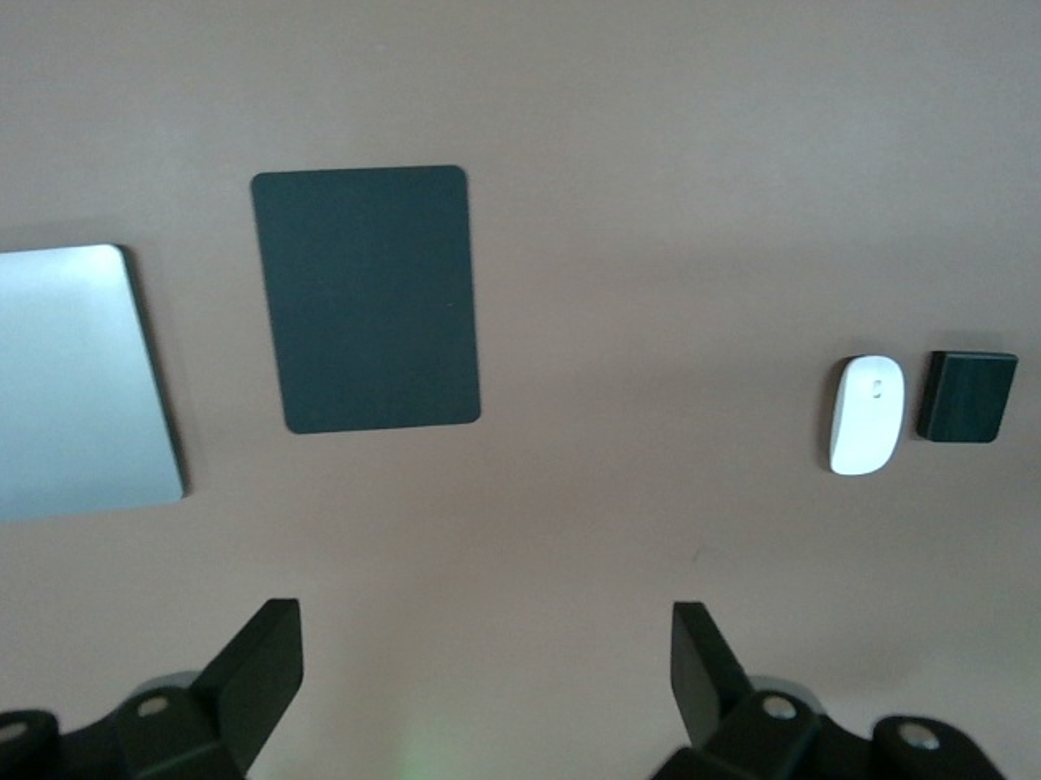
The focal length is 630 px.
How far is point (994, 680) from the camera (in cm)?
68.3
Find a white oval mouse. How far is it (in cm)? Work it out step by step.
Pixel: (869, 405)
Edge pixels: (860, 473), (876, 356)
Size in the image = √((876 − 860)² + (473 − 356)²) = 118 px
Real size ≈ 10.9 cm
Depth = focal length × real size / size in the image = 630 × 10.9 / 118 = 58.2 cm
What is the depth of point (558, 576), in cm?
59.3
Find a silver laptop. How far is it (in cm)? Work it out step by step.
Pixel: (85, 437)
Edge pixels: (70, 249), (92, 511)
Size in the image = √((92 − 70)² + (511 − 249)²) = 263 px
Real size ≈ 21.5 cm
Depth = focal length × real size / size in the image = 630 × 21.5 / 263 = 51.5 cm
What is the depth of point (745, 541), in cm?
60.3
